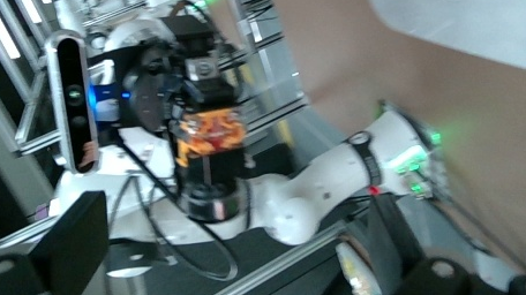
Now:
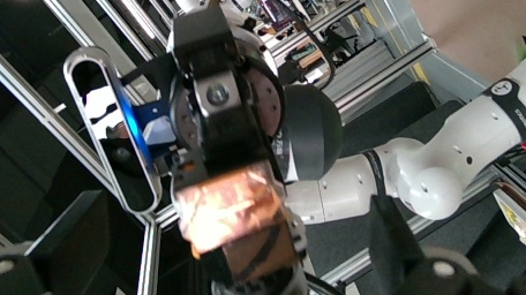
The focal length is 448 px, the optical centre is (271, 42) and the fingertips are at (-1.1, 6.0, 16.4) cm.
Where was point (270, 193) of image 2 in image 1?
[238, 127]
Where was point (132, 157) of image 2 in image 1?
[86, 125]
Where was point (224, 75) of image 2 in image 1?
[207, 59]
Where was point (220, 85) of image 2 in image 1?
[205, 64]
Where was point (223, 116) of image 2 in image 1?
[208, 81]
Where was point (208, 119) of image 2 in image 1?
[197, 82]
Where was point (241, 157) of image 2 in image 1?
[224, 103]
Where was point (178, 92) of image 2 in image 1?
[140, 77]
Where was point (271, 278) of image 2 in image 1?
[224, 185]
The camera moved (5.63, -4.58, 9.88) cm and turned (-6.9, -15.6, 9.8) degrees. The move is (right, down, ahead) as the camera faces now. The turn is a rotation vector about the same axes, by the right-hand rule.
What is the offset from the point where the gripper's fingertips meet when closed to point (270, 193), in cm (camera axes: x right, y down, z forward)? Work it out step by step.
Match in image 1: (238, 127)
Lens distortion: small
Corrected for the turn = (238, 127) rotated by (6.9, 15.6, -9.8) degrees = (371, 67)
Disparity in y = 67 − 193 = -126 px
Pixels from centre = 67 − 42 = 25 px
Depth = (focal length × move down − pixels from centre × move ahead) / disparity = (448 × (-4.58) − 25 × 9.88) / (-126) = (-2051.84 − 247) / (-126) = -2298.84 / (-126) = 18.2 cm
Right of the camera = (x − centre x) × depth / focal length = (270 − 271) × 18.2 / 448 = 0.0 cm
Down from the camera = (y − centre y) × depth / focal length = (193 − 42) × 18.2 / 448 = 6.1 cm
From the fingertips = (right, down, depth) − fingertips = (0.0, 6.1, 18.2) − (-1.1, 6.0, 16.4) = (1.1, 0.1, 1.8) cm
Would closing now pinch that exact spot? no
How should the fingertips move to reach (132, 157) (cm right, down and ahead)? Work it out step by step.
Match in image 1: (86, 125)
Lens distortion: small
Corrected for the turn = (86, 125) rotated by (6.9, 15.6, -9.8) degrees = (229, 84)
Disparity in x = 229 − 132 = 97 px
Pixels from centre = 229 − 271 = -42 px
Depth = (focal length × move right − pixels from centre × move ahead) / disparity = (448 × 5.63 − (-42) × 9.88) / 97 = (2522.24 − (-414.96)) / 97 = 2937.2 / 97 = 30.3 cm
Right of the camera = (x − centre x) × depth / focal length = (132 − 271) × 30.3 / 448 = -9.4 cm
Down from the camera = (y − centre y) × depth / focal length = (157 − 42) × 30.3 / 448 = 7.8 cm
From the fingertips = (right, down, depth) − fingertips = (-9.4, 7.8, 30.3) − (-1.1, 6.0, 16.4) = (-8.3, 1.8, 13.9) cm
Would closing now pinch that exact spot? no
